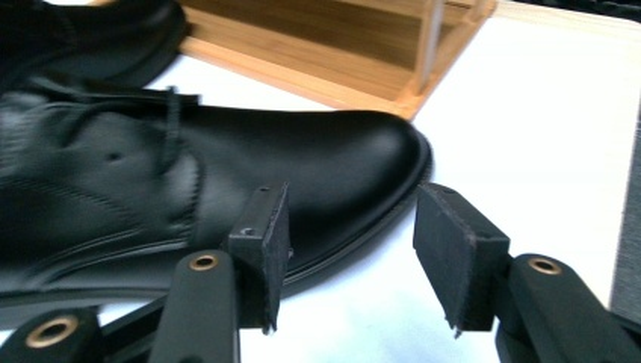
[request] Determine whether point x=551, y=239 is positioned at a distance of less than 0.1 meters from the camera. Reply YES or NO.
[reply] NO.
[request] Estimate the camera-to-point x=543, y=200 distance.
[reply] 0.201 meters.
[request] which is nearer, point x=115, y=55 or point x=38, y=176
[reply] Point x=38, y=176.
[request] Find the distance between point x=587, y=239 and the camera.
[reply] 0.183 meters.
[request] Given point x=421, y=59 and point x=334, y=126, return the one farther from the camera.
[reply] Point x=421, y=59.
